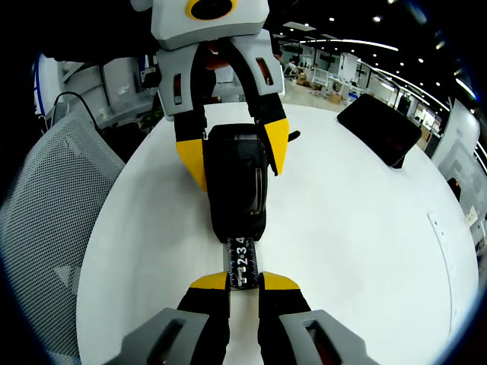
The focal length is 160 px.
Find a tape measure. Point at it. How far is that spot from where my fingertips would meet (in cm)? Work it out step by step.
Where the fingertips would meet: pixel (249, 266), depth: about 12.5 cm
Tape measure: pixel (237, 183), depth: about 11.1 cm
Ahead = object depth - fingertip depth = 11.1 - 12.5 = -1.4 cm
Right of the fingertips: about -0.9 cm
Down from the fingertips: about -6.8 cm
Total distance = sqrt(ahead^2 + right^2 + down^2) = sqrt((-1.4)^2 + (-0.9)^2 + (-6.8)^2) = 7.0 cm
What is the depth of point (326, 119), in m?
0.343
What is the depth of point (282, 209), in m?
0.167
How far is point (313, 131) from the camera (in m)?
0.281
